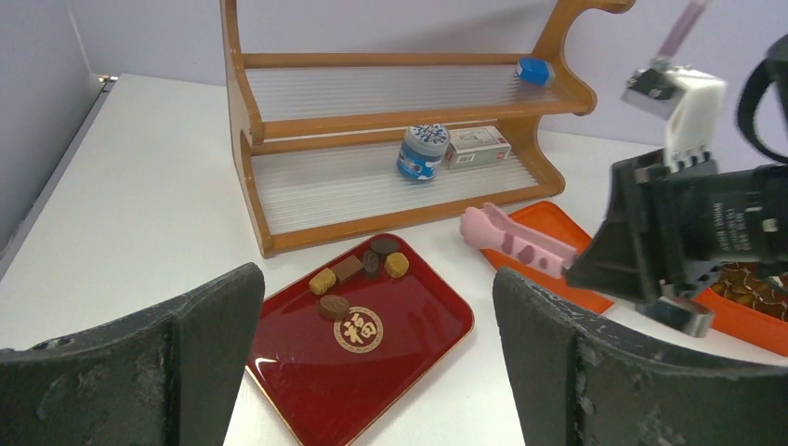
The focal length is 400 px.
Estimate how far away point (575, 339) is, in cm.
8.3
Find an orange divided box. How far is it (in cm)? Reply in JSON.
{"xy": [751, 325], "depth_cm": 55.1}
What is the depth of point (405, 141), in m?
0.583
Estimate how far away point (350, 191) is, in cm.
58.0
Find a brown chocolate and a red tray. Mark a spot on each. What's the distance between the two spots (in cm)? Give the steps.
Brown chocolate: at (334, 306), depth ~ 44.7 cm
Red tray: at (329, 386), depth ~ 40.3 cm
Difference in the image plane ~ 7.2 cm
Depth difference = 44.7 - 40.3 = 4.4 cm
Total distance = sqrt(difference in the image plane**2 + depth difference**2) = sqrt(7.2**2 + 4.4**2) = 8.4 cm
